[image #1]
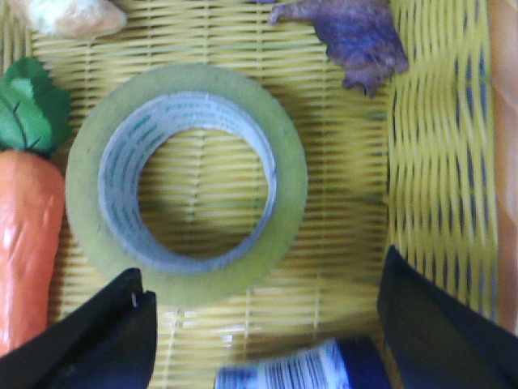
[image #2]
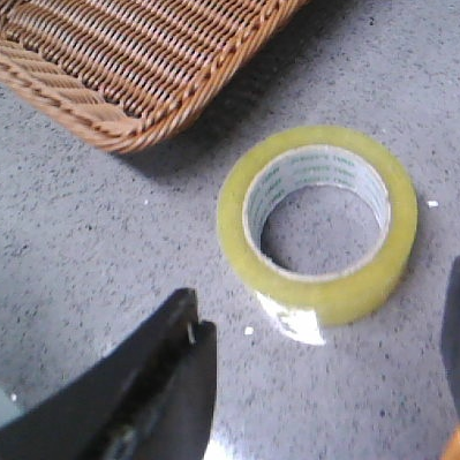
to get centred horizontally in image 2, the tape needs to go left.
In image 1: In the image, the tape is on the left.
